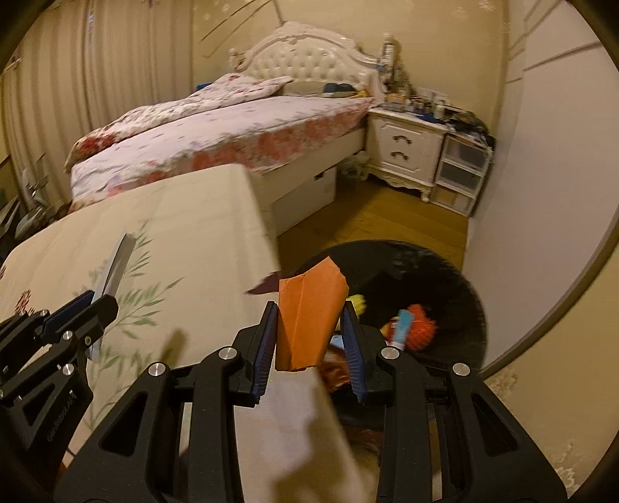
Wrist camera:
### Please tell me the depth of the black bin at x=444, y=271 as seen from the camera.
311mm

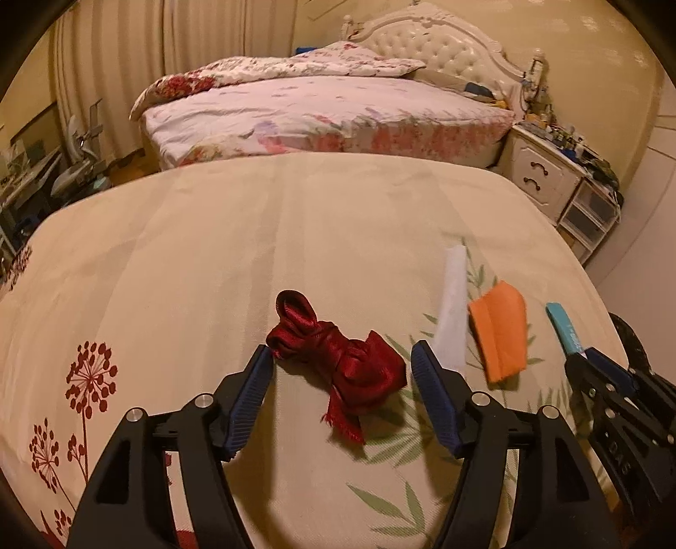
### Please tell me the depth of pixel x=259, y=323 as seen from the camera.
134mm

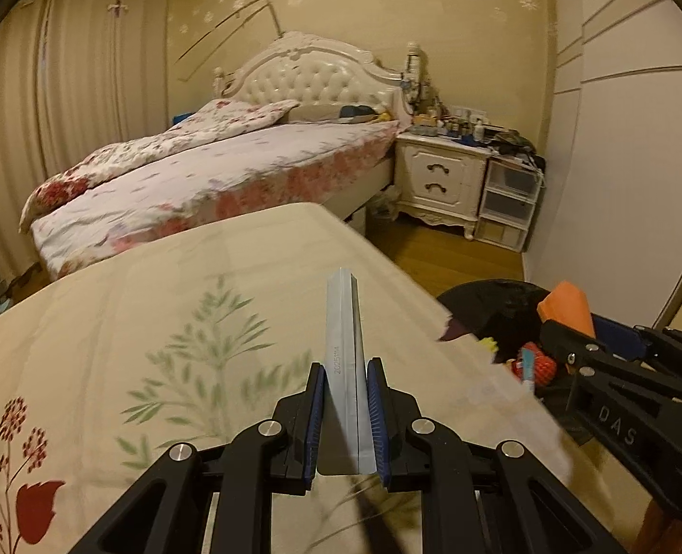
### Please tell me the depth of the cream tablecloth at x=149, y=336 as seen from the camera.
214mm

